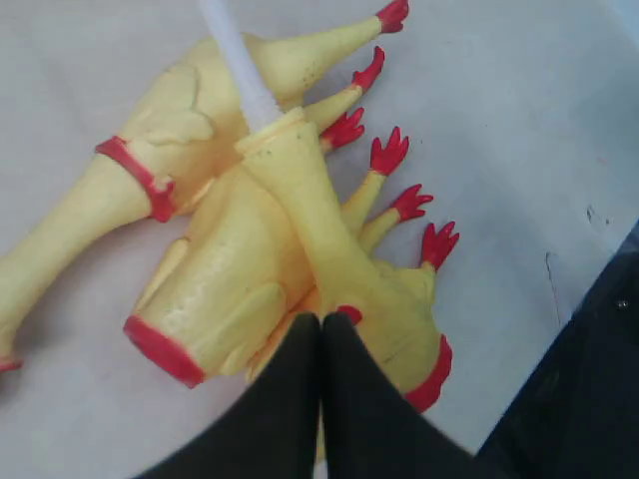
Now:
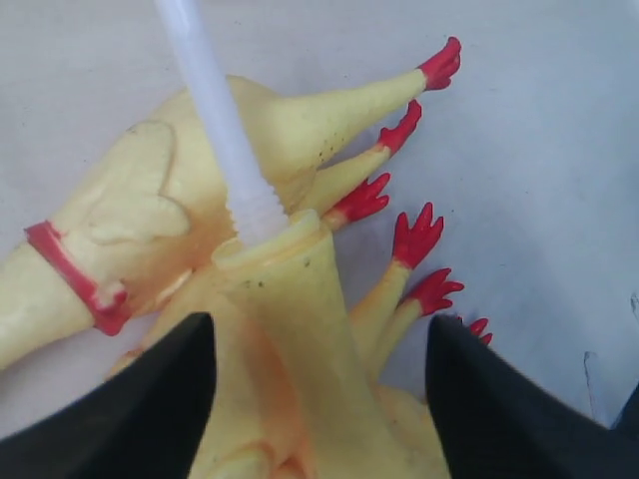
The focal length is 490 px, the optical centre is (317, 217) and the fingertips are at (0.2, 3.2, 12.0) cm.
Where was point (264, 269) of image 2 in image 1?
[270, 142]
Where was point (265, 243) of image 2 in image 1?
[269, 125]
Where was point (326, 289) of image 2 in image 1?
[314, 157]
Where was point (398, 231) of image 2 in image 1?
[373, 151]
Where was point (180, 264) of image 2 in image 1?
[208, 169]
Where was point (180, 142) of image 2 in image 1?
[202, 76]
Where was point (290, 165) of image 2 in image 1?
[281, 87]
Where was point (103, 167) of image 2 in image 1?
[149, 96]
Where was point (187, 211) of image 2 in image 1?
[211, 120]
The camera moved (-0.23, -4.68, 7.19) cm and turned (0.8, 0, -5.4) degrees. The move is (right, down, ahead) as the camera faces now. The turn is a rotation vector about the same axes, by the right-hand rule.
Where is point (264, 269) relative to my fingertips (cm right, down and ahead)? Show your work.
In image 1: (270, 142)
Lens distortion: small
Corrected for the turn = (270, 142) rotated by (-0.8, 0, 5.4) degrees = (277, 145)
Disparity in y = 145 - 269 = -124 px
Pixels from centre = 145 - 217 = -72 px
Depth = (focal length * move down - pixels from centre * move ahead) / disparity = (490 * (-4.68) - (-72) * 7.19) / (-124) = (-2293.2 - (-517.68)) / (-124) = -1775.52 / (-124) = 14.3 cm
Right of the camera = (x - centre x) * depth / focal length = (264 - 317) * 14.3 / 490 = -1.5 cm
Down from the camera = (y - centre y) * depth / focal length = (269 - 217) * 14.3 / 490 = 1.5 cm
From the fingertips = (right, down, depth) - fingertips = (-1.5, 1.5, 14.3) - (0.2, 3.2, 12.0) = (-1.7, -1.7, 2.3) cm
Is that point where the fingertips would close? no
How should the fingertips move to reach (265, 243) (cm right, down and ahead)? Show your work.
In image 1: (269, 125)
Lens distortion: small
Corrected for the turn = (269, 125) rotated by (-0.8, 0, 5.4) degrees = (278, 128)
Disparity in y = 128 - 243 = -115 px
Pixels from centre = 128 - 217 = -89 px
Depth = (focal length * move down - pixels from centre * move ahead) / disparity = (490 * (-4.68) - (-89) * 7.19) / (-115) = (-2293.2 - (-639.91)) / (-115) = -1653.29 / (-115) = 14.4 cm
Right of the camera = (x - centre x) * depth / focal length = (265 - 317) * 14.4 / 490 = -1.5 cm
Down from the camera = (y - centre y) * depth / focal length = (243 - 217) * 14.4 / 490 = 0.8 cm
From the fingertips = (right, down, depth) - fingertips = (-1.5, 0.8, 14.4) - (0.2, 3.2, 12.0) = (-1.7, -2.4, 2.4) cm
Is that point where the fingertips would close? no
